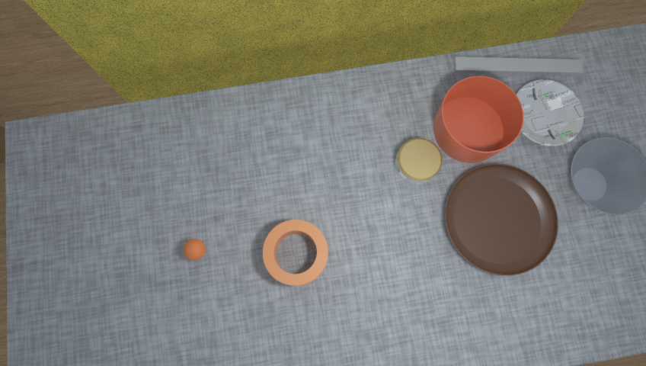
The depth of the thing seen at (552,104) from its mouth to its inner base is 1.3 centimeters.
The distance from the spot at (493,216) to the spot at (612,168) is 24.7 centimeters.
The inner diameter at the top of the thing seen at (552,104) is 13.4 centimeters.
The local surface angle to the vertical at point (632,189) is 29 deg.
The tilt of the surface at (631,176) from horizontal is 61 deg.
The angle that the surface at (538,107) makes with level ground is 0 deg.
